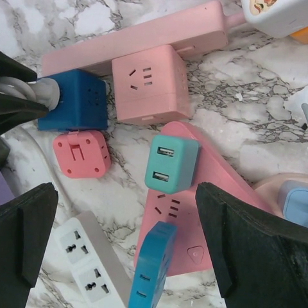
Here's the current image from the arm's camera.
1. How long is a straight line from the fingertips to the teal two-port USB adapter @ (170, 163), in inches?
Distance is 1.7 inches.
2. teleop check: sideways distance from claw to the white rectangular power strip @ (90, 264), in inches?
Probably 1.9 inches left.
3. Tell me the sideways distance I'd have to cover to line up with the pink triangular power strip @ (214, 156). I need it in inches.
Estimate: 2.8 inches right.
